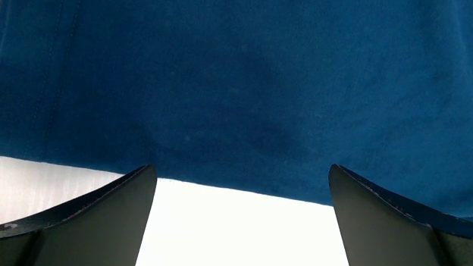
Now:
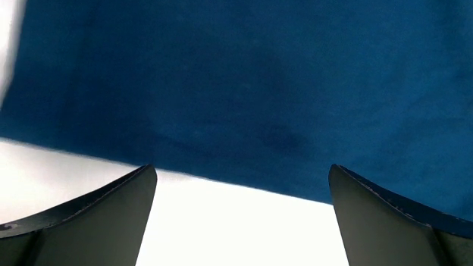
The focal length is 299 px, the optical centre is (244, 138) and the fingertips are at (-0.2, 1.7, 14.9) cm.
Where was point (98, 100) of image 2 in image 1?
[86, 109]
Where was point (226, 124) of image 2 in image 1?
[216, 129]
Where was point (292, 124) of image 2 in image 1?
[280, 127]
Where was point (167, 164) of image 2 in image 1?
[158, 170]
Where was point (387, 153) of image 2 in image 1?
[371, 152]
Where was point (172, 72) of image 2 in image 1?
[161, 78]
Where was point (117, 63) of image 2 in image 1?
[105, 70]
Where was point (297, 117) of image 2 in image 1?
[285, 120]
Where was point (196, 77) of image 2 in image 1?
[186, 83]
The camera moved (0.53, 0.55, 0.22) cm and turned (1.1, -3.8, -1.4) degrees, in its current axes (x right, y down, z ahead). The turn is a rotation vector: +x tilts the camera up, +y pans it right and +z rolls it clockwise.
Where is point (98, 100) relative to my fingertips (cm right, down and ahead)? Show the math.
Same point in image 1: (86, 109)
Lens distortion: small
With the camera's turn undone = (86, 109) rotated by (-1.1, 3.8, 1.4) degrees = (111, 112)
Parallax in x = 111 - 98 = 13 px
Pixels from centre = 111 - 244 = -133 px
Depth = (focal length * move right - pixels from centre * move ahead) / parallax = (299 * 0.53 - (-133) * 0.22) / 13 = (158.47 - (-29.26)) / 13 = 187.73 / 13 = 14.4 cm
Right of the camera = (x - centre x) * depth / focal length = (98 - 244) * 14.4 / 299 = -7.0 cm
Down from the camera = (y - centre y) * depth / focal length = (100 - 138) * 14.4 / 299 = -1.8 cm
Offset = (right, down, depth) - fingertips = (-7.0, -1.8, 14.4) - (-0.2, 1.7, 14.9) = (-6.8, -3.5, -0.5) cm
If I closed now, would that point be between the fingertips? no
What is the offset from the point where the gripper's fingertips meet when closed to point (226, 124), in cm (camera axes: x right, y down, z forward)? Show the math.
Same point in image 1: (216, 129)
Lens distortion: small
With the camera's turn undone = (216, 129) rotated by (-1.1, 3.8, 1.4) degrees = (236, 134)
Parallax in x = 236 - 226 = 10 px
Pixels from centre = 236 - 244 = -8 px
Depth = (focal length * move right - pixels from centre * move ahead) / parallax = (299 * 0.53 - (-8) * 0.22) / 10 = (158.47 - (-1.76)) / 10 = 160.23 / 10 = 16.0 cm
Right of the camera = (x - centre x) * depth / focal length = (226 - 244) * 16.0 / 299 = -1.0 cm
Down from the camera = (y - centre y) * depth / focal length = (124 - 138) * 16.0 / 299 = -0.7 cm
Offset = (right, down, depth) - fingertips = (-1.0, -0.7, 16.0) - (-0.2, 1.7, 14.9) = (-0.8, -2.4, 1.1) cm
If I closed now, would that point be between the fingertips? no
